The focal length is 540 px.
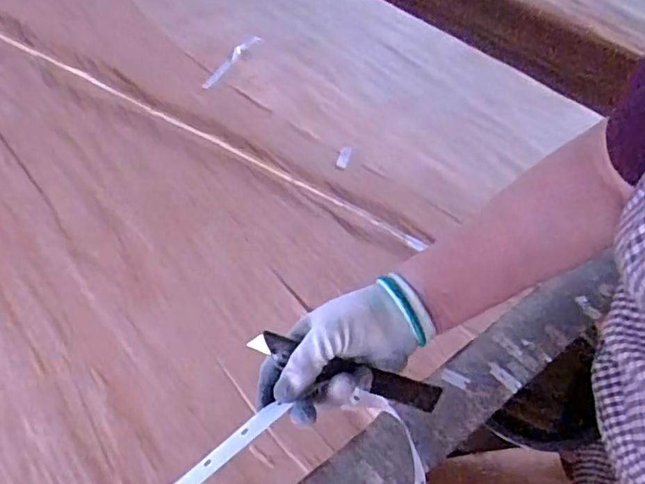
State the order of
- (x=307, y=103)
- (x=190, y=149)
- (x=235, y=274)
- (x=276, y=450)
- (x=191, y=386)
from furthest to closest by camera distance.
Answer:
(x=307, y=103) → (x=190, y=149) → (x=235, y=274) → (x=191, y=386) → (x=276, y=450)

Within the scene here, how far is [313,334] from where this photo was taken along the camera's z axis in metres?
0.412

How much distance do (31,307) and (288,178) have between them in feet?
1.178

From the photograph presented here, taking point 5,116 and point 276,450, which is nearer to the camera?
point 276,450

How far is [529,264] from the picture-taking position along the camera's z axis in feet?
1.448

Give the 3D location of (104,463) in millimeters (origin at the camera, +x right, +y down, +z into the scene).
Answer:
(-189, 192, 472)

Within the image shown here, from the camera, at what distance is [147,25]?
1234 mm

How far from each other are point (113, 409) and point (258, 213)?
11.93 inches

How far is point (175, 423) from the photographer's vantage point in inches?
19.96

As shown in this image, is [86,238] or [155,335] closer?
[155,335]

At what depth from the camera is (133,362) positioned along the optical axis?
547 mm

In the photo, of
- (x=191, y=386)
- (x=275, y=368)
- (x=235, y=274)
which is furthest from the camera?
(x=235, y=274)

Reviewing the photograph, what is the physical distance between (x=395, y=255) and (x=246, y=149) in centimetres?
29.8

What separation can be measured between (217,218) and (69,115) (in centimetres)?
34.5

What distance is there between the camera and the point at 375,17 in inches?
56.03

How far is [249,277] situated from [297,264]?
2.39 inches

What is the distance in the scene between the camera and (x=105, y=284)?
0.616m

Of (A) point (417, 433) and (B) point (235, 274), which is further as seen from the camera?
(B) point (235, 274)

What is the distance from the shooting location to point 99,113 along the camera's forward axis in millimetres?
862

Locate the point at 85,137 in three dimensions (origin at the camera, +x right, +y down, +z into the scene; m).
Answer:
(-0.352, -0.156, 0.811)

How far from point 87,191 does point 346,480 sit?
0.509m

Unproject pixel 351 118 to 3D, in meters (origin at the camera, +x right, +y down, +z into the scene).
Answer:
(0.048, -0.207, 0.913)

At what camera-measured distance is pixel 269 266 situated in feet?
2.155
